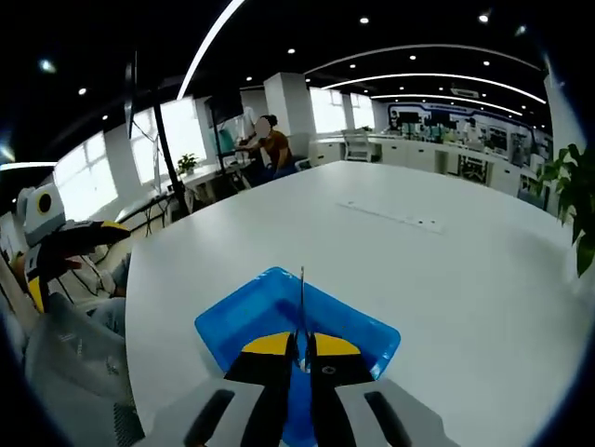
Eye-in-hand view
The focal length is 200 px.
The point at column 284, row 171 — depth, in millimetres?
2006
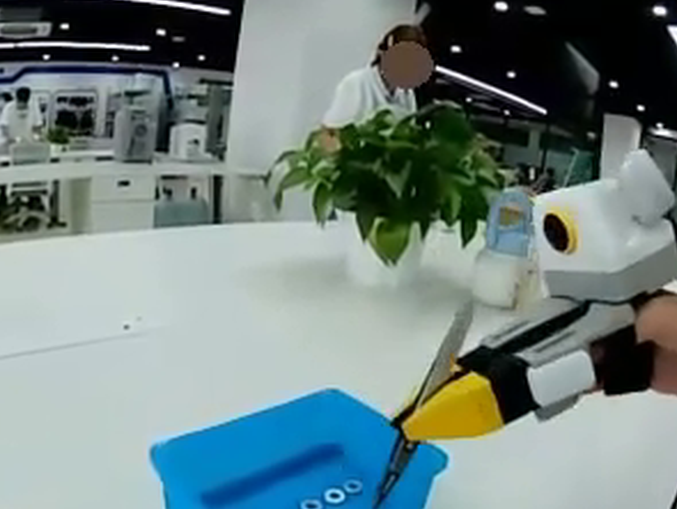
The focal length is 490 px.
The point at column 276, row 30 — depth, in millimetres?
3092
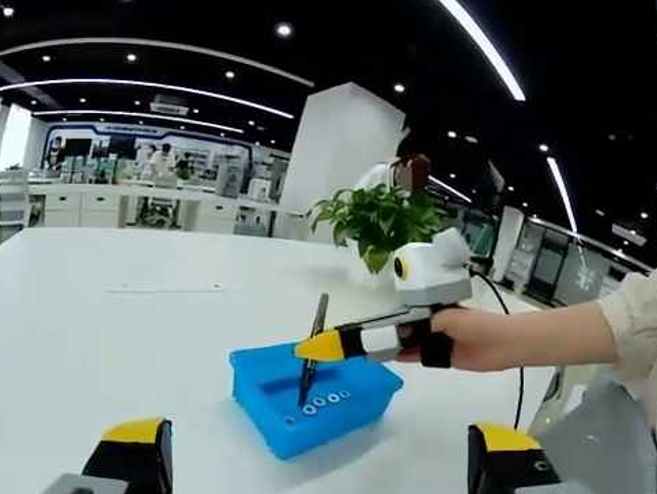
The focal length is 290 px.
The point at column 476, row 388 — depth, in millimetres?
399
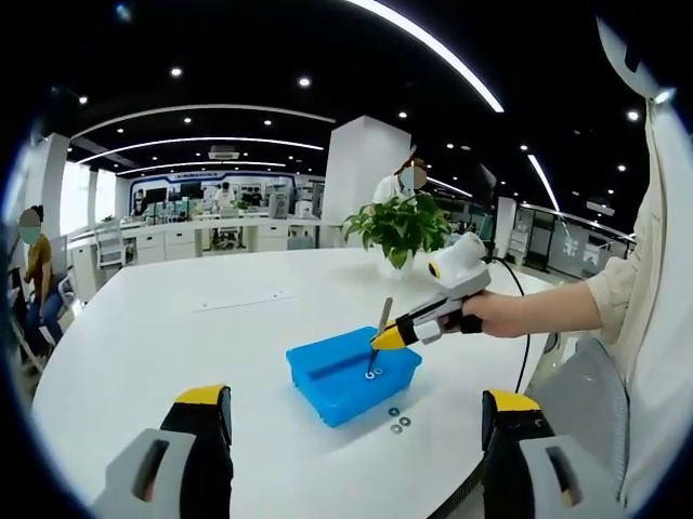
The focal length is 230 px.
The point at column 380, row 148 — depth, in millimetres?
2815
